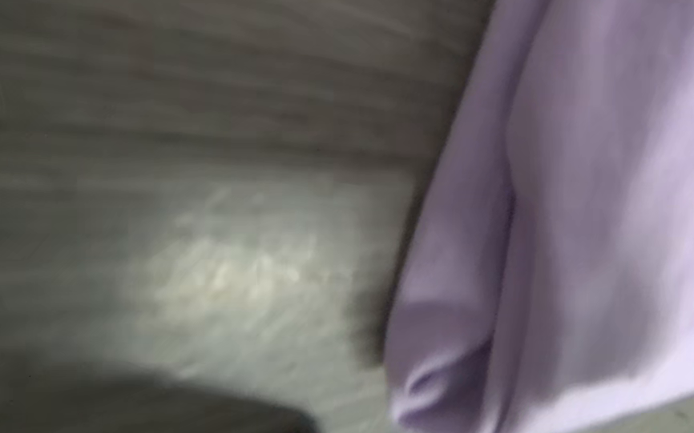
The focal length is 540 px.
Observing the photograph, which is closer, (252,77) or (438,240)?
(252,77)

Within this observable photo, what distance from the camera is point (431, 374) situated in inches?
3.90

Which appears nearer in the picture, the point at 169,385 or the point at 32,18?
the point at 32,18

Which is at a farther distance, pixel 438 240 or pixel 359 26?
pixel 438 240

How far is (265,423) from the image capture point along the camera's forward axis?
0.097m

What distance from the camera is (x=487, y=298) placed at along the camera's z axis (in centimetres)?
9.5

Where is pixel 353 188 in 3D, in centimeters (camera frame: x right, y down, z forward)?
(0.2, -0.4, 8.3)

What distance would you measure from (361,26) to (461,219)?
3.6 centimetres

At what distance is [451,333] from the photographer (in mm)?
96

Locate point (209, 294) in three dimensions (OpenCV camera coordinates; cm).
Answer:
(-1.7, 0.9, 8.0)

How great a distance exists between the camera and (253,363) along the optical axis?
0.294 ft

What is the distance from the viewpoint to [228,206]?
7.6 cm

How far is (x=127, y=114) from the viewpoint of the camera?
65 millimetres

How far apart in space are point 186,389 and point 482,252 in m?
0.047

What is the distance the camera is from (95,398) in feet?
0.261

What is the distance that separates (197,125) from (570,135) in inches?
1.94

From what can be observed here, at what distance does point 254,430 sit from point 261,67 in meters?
0.055

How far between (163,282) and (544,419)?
63mm

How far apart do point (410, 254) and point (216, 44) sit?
45mm

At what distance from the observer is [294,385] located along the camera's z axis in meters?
0.096

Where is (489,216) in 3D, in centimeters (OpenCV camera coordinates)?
(2.5, 0.0, 9.1)
